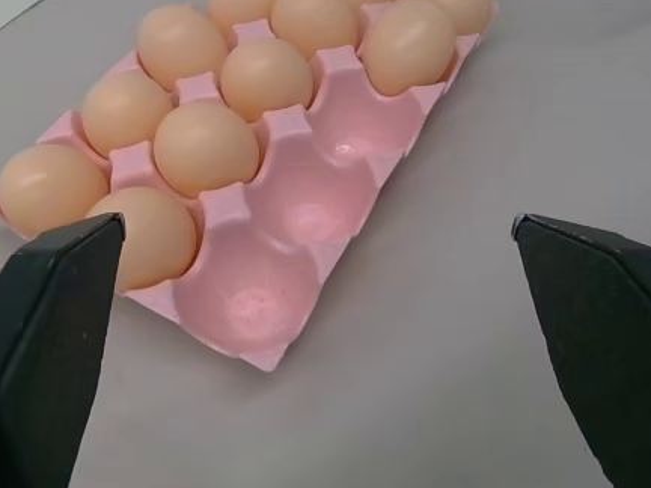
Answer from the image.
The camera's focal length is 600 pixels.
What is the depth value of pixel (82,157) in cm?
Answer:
From the lens, pixel (82,157) is about 22.1 cm away.
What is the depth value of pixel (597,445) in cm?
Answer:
From the lens, pixel (597,445) is about 8.7 cm away.
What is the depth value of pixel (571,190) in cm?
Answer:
From the lens, pixel (571,190) is about 25.9 cm away.
